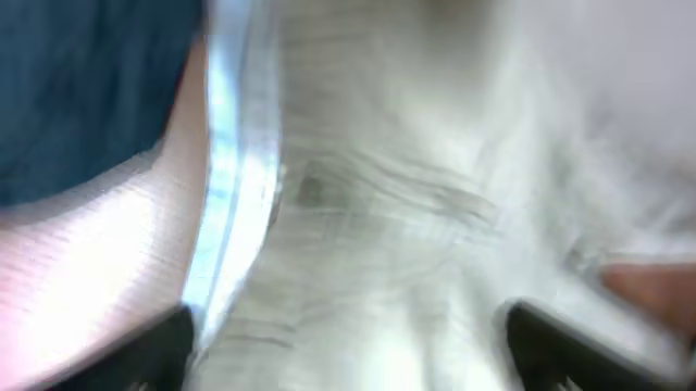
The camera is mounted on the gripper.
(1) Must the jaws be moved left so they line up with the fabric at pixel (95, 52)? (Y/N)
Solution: Y
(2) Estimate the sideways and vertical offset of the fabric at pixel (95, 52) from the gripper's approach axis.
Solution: 0.109 m to the left, 0.061 m up
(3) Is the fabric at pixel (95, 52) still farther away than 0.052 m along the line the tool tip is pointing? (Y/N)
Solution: Y
